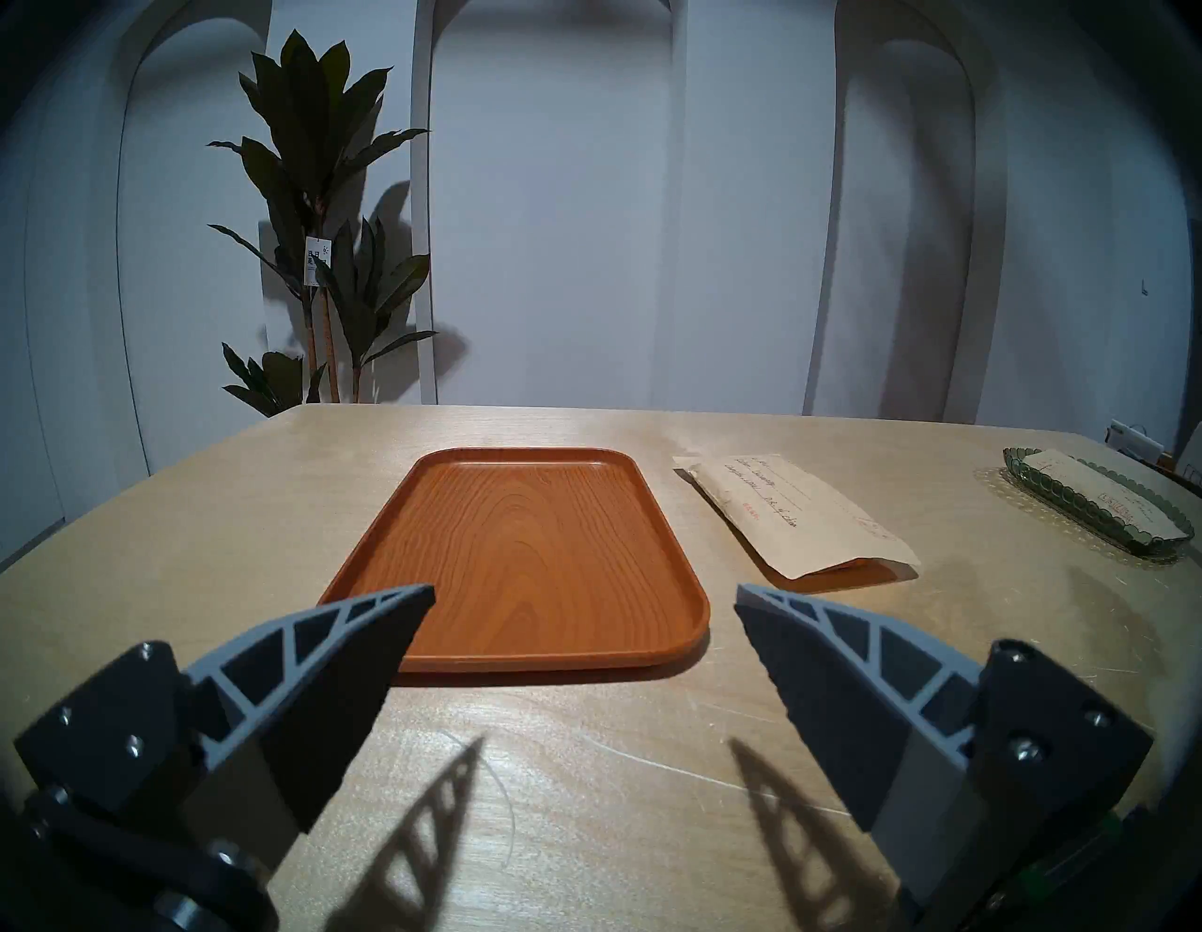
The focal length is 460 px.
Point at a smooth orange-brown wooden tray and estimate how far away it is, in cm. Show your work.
Location: (552, 561)
Edges: (343, 564), (683, 554)
Apparent size = sqrt((683 - 343)^2 + (564 - 554)^2) = 340 px
Real size: about 17.3 cm
Distance = focal length * real size / apparent size = 460 * 17.3 / 340 = 23.4 cm
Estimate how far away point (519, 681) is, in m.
0.17
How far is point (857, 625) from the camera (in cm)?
7.9
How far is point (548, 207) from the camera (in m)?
1.47
